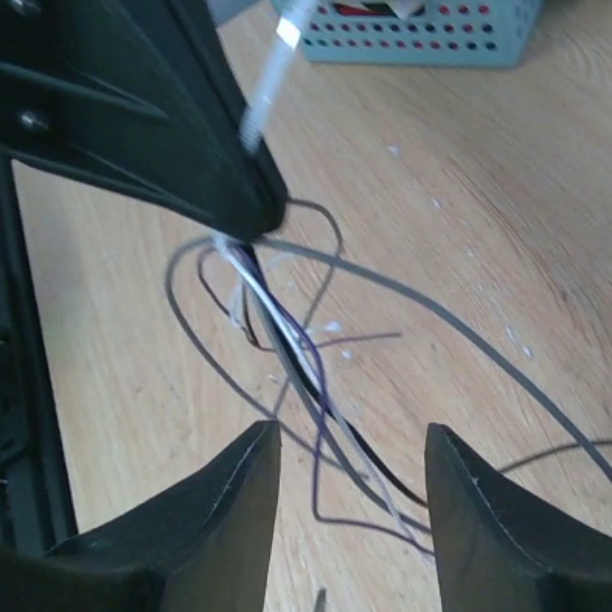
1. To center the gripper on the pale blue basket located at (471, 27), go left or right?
right
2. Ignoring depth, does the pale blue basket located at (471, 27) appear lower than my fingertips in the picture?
no
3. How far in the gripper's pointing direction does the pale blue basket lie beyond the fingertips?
38.1 centimetres
